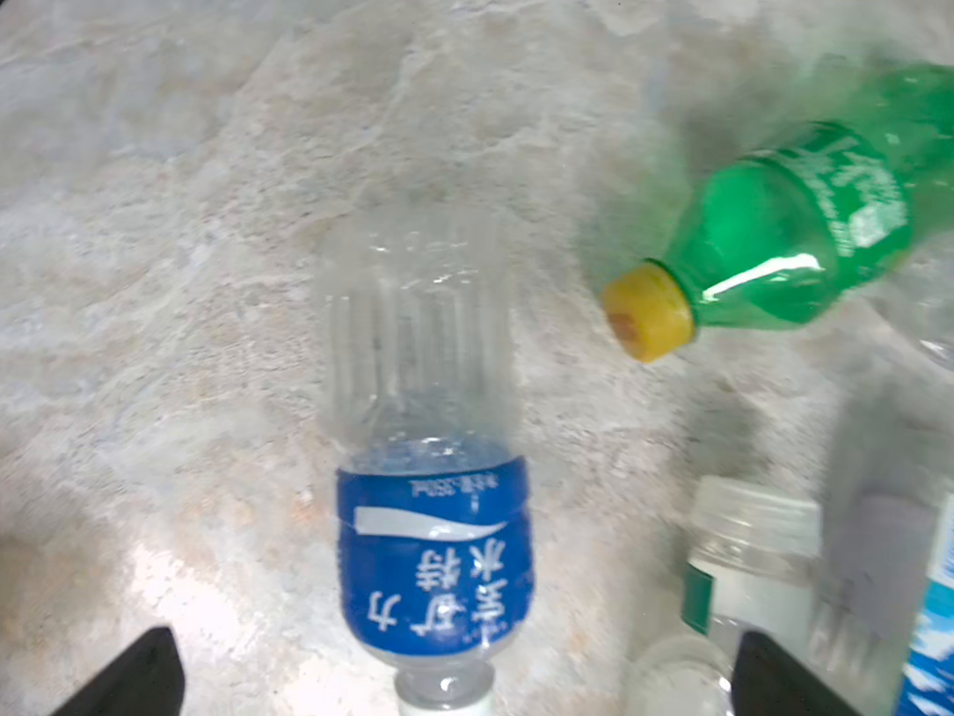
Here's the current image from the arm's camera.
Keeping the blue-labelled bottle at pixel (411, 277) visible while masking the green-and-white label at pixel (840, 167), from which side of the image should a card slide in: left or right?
right
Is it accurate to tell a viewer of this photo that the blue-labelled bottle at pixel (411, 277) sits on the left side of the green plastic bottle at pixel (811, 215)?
yes
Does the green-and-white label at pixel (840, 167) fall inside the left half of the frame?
no
